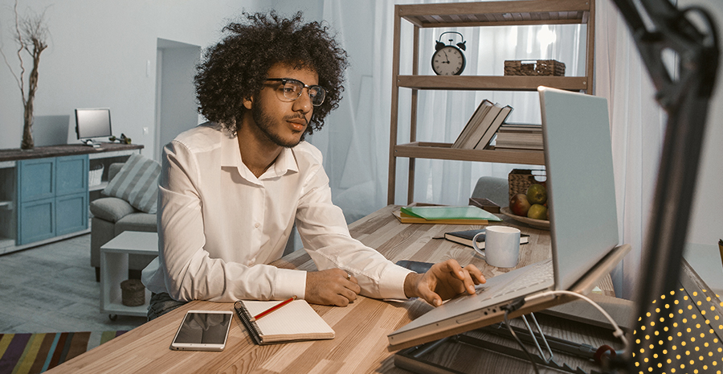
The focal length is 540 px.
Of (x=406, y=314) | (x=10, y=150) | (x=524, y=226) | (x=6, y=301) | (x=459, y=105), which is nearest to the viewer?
(x=406, y=314)

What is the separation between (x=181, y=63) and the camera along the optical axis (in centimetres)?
641

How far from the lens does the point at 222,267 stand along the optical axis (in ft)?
3.78

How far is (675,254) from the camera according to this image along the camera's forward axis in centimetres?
22

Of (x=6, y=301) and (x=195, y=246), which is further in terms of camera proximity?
(x=6, y=301)

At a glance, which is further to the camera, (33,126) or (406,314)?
(33,126)

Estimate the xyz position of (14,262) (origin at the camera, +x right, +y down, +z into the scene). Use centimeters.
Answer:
(-246, 54, 379)

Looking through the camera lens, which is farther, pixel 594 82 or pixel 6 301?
pixel 6 301

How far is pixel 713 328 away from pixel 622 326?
0.14 meters

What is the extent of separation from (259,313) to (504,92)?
4555 mm

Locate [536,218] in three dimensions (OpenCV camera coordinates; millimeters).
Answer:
(651, 117, 1994)

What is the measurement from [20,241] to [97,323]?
1.84m

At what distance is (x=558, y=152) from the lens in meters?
0.65

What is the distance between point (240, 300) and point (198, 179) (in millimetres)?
358

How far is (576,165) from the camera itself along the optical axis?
711mm

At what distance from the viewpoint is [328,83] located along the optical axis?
5.91 feet

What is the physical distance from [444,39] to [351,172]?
180 centimetres

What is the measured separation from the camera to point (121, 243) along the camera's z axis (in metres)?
2.79

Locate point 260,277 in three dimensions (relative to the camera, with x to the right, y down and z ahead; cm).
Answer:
(-21, 19, 114)

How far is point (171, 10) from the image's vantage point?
582 centimetres

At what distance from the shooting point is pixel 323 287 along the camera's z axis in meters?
1.12

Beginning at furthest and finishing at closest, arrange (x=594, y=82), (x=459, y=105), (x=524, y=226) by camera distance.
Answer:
(x=459, y=105) → (x=594, y=82) → (x=524, y=226)

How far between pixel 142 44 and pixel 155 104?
1003mm
